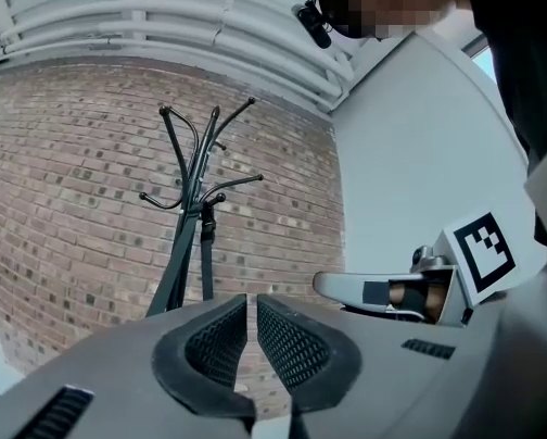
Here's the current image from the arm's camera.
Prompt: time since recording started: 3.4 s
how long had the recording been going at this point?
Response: it had been going for 3.4 seconds.

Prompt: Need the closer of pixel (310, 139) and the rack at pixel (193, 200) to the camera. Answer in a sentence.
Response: The rack at pixel (193, 200) sits closer.

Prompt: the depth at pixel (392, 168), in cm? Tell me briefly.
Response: Maybe 86.5 centimeters.

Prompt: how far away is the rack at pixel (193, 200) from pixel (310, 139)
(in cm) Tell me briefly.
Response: Around 107.5 centimeters, point to point.

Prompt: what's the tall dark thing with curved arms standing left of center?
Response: a black coat rack

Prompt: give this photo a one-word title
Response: gripper

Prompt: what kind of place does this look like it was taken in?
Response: indoors, in a brick-walled room

